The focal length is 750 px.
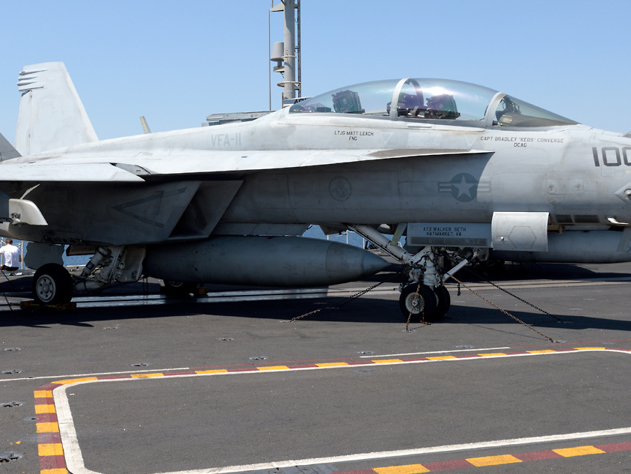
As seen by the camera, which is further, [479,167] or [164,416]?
[479,167]

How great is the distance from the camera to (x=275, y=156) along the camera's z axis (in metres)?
11.4

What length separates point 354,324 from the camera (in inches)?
438

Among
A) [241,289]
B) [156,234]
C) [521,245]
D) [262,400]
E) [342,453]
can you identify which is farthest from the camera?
[241,289]

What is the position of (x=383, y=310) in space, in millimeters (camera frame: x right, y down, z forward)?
(1147, 1238, 12811)

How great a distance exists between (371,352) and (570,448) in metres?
3.82

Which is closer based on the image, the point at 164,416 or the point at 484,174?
the point at 164,416

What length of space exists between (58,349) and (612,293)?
11.6 meters

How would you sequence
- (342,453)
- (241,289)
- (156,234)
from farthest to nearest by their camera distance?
(241,289), (156,234), (342,453)

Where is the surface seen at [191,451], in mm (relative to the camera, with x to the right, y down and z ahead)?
(-829, 1430, 5059)

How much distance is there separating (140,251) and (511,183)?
6.61 m

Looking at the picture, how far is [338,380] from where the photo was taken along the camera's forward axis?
730 centimetres

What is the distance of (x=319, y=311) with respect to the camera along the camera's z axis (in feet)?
41.3

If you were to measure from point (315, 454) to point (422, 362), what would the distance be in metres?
3.38

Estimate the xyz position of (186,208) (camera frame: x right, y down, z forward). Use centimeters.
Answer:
(-214, -48, 1233)

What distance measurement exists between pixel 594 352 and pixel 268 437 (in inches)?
197

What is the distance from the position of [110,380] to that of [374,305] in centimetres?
686

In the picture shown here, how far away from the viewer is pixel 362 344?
936cm

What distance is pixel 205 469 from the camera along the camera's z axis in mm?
4717

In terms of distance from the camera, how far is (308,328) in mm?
10775

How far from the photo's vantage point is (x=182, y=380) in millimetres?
7255

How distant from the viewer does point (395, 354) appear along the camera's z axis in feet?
28.5

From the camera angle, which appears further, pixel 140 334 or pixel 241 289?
pixel 241 289
